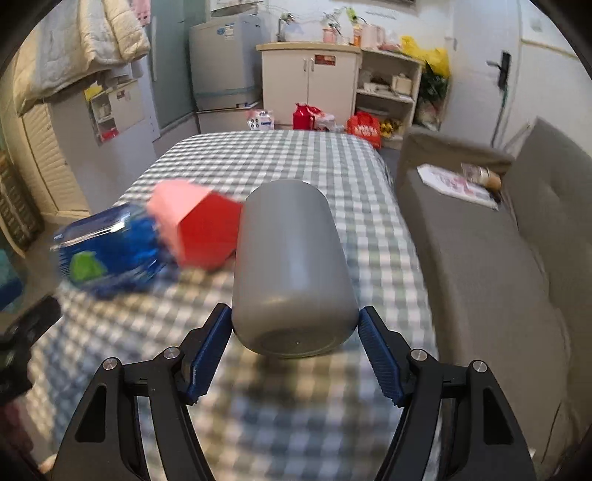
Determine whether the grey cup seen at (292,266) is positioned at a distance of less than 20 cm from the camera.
yes
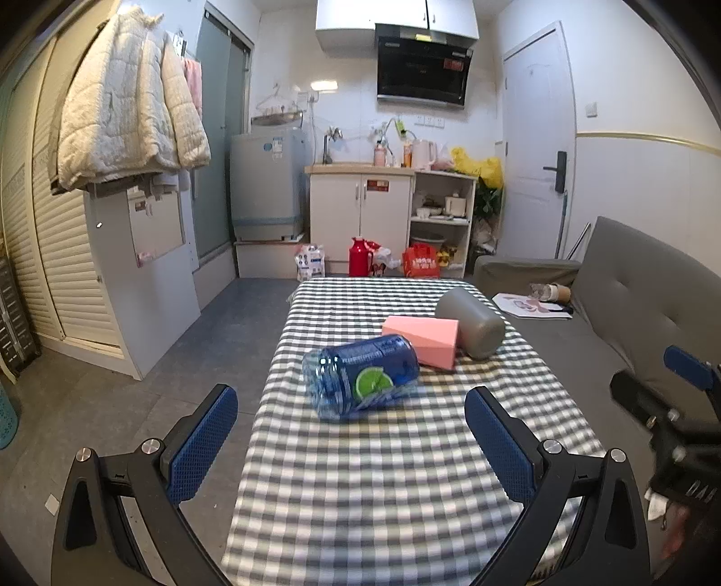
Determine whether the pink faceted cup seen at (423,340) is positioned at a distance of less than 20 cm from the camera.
no
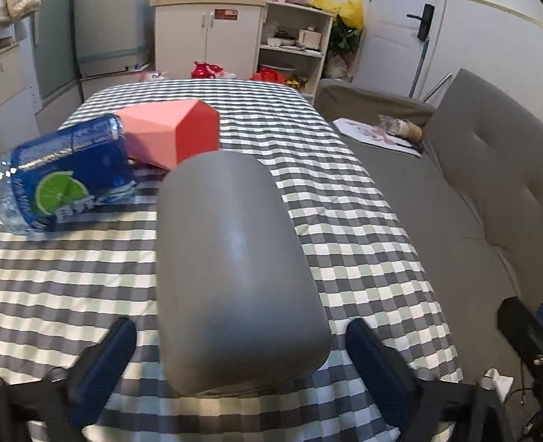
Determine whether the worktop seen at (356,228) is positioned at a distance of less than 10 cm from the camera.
no
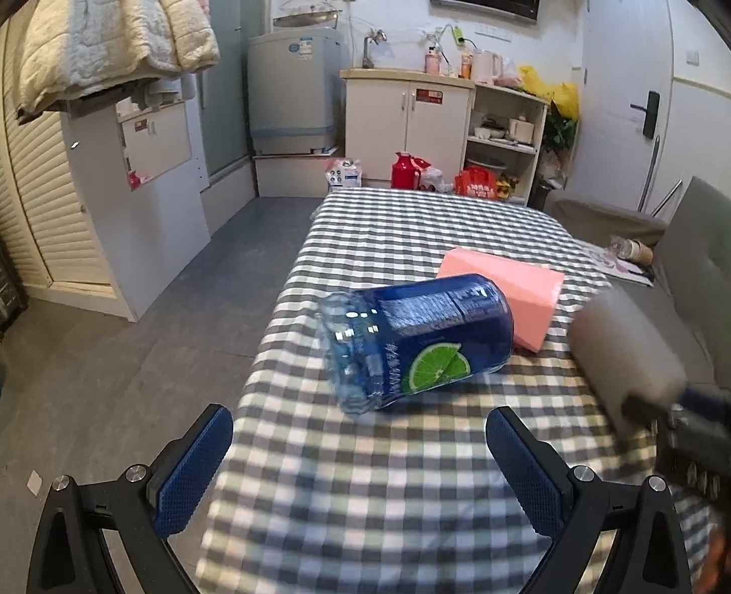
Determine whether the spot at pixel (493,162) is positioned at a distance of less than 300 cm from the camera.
yes
